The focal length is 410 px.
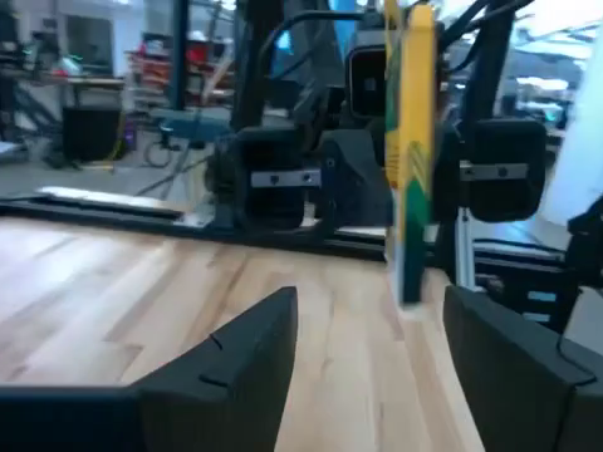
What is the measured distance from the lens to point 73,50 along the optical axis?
15.098 ft

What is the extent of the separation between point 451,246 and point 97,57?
16.866 feet

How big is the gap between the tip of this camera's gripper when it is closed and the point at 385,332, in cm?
38.0

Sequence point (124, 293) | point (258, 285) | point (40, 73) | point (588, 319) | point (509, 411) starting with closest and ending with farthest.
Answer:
point (509, 411)
point (124, 293)
point (258, 285)
point (588, 319)
point (40, 73)

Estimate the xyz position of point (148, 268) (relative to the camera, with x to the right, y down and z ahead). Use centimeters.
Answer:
(-20.5, 5.7, 57.0)

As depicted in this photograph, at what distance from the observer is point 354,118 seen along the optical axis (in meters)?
0.260

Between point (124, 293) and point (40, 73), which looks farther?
point (40, 73)

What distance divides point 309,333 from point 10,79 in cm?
512.2

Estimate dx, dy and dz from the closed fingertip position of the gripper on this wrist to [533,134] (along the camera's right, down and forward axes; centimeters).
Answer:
(11.7, -7.4, 12.1)

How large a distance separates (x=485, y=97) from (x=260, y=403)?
612mm

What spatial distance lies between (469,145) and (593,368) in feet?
0.672

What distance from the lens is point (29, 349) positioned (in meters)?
0.391

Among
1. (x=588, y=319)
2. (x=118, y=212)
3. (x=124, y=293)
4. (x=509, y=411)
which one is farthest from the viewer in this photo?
(x=588, y=319)

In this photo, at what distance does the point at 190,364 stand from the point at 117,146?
494.4 centimetres

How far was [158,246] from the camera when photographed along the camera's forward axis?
0.637m

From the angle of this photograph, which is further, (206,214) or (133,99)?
(133,99)

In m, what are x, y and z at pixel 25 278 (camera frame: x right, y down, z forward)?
(-0.328, 0.063, 0.513)

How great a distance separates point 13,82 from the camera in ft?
14.353

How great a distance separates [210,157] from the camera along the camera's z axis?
636mm

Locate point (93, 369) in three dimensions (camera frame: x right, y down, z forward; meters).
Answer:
(-0.182, 0.127, 0.371)

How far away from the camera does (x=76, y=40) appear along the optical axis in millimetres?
4588

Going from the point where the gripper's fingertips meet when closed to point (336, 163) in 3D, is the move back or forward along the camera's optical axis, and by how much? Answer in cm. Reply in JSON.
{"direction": "forward", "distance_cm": 12.4}

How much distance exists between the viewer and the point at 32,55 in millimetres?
4416

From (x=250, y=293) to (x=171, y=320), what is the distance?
106mm

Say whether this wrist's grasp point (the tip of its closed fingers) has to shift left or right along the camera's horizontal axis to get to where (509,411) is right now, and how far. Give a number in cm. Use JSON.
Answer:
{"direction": "right", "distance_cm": 1.9}

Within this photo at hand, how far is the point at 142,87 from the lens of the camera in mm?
4961

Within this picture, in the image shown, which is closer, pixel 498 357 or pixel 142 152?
pixel 498 357
